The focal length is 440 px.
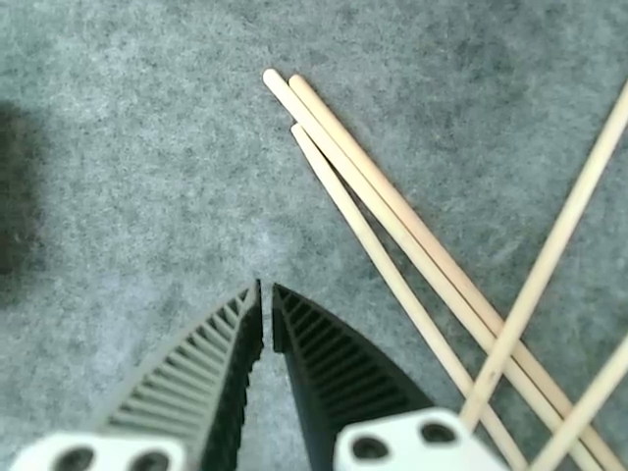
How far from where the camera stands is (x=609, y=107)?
0.14 metres

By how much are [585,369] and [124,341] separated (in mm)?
160

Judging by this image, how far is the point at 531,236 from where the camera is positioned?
5.87 inches

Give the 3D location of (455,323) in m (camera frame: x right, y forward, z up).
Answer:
(0.049, 0.152, -0.029)

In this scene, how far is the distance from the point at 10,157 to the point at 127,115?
0.153 ft

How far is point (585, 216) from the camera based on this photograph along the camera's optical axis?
146 mm

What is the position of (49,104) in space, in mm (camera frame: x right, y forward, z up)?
(-96, 162, 49)

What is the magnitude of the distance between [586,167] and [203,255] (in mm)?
133

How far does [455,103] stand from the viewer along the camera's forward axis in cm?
15.1

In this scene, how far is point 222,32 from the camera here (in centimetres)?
15.8

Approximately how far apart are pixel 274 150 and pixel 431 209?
2.31 inches

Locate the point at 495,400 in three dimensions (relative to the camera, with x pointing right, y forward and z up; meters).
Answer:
(0.061, 0.151, -0.055)

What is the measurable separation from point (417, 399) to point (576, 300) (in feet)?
0.31

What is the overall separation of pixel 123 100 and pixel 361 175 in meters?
0.09

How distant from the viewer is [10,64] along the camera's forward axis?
6.42 inches

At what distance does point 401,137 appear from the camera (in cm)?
15.3

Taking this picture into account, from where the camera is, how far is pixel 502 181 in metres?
0.15

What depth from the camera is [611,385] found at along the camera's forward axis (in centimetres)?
14.5
